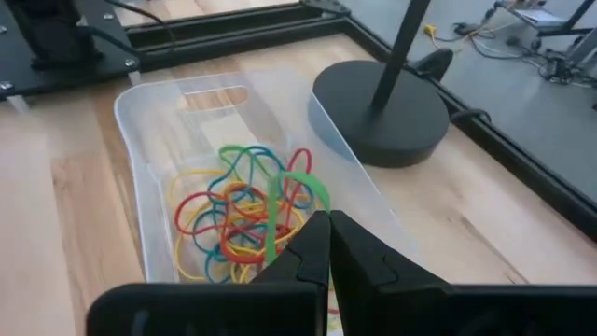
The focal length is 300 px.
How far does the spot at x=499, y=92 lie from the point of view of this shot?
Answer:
194.7 centimeters
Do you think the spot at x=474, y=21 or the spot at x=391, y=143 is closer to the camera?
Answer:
the spot at x=391, y=143
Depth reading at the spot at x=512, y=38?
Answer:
238.4 centimeters
